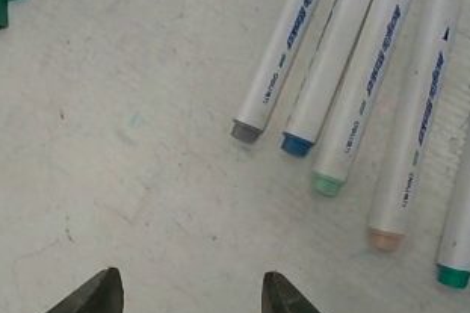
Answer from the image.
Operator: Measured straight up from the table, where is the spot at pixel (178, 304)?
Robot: ~0 millimeters.
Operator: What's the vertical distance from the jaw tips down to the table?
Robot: ~96 millimeters.
